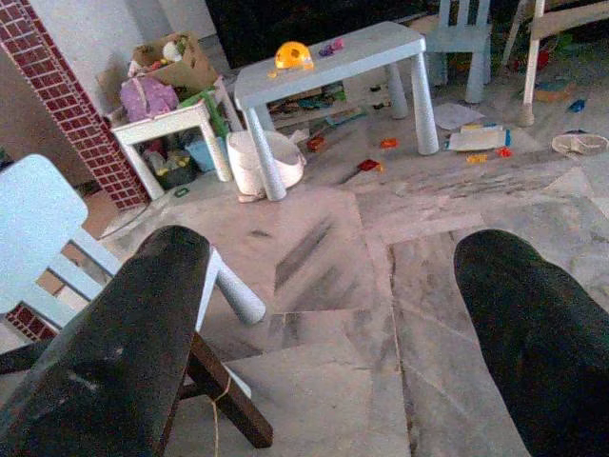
<question>Tell me the distance from the camera to the surface at (481,259). Report lengths in mm.</question>
<answer>89 mm</answer>
<question>Tell me the distance from the camera to the surface at (447,416). Report lengths in mm.</question>
<answer>792 mm</answer>
<question>Tell me the distance from the camera to the surface at (460,339). Report lengths in mm.</question>
<answer>907 mm</answer>
<question>Tell me the distance from the camera to the surface at (304,51). Report lengths in mm.</question>
<answer>1533 mm</answer>
